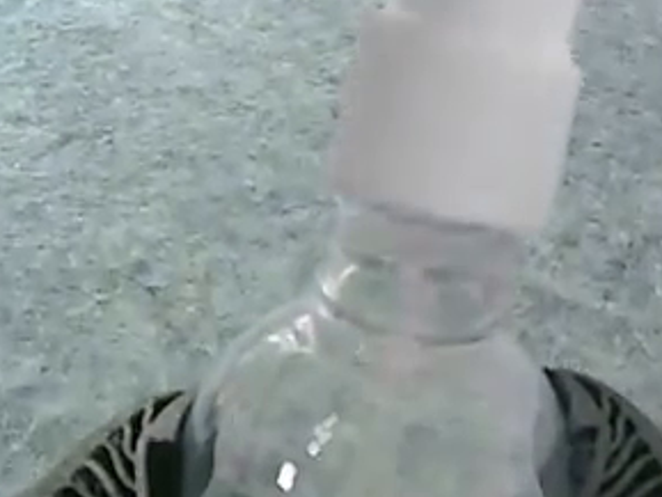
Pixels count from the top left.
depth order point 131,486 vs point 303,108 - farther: point 303,108
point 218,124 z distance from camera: 32.9 cm
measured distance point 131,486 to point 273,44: 26.0 cm
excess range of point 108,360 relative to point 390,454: 15.1 cm
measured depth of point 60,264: 29.0 cm
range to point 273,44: 35.8 cm
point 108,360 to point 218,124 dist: 9.3 cm
